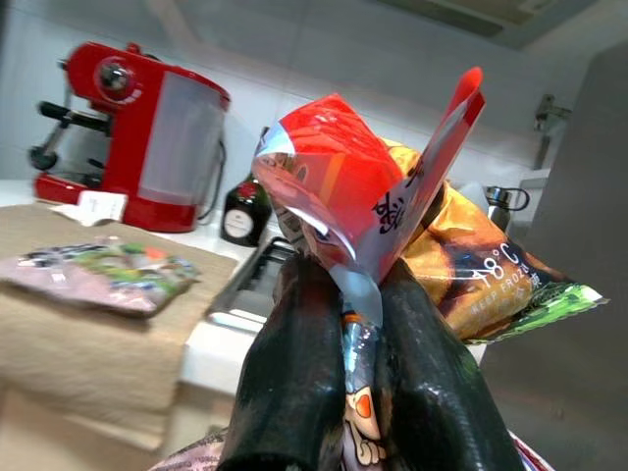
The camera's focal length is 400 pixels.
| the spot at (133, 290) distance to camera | 33.3 centimetres |
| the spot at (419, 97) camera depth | 87.7 centimetres |
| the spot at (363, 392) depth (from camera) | 6.5 centimetres |
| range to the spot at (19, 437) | 35.6 centimetres |
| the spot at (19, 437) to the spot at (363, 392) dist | 43.0 centimetres |
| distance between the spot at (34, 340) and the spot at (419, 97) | 82.0 centimetres |
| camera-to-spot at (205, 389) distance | 34.4 centimetres |
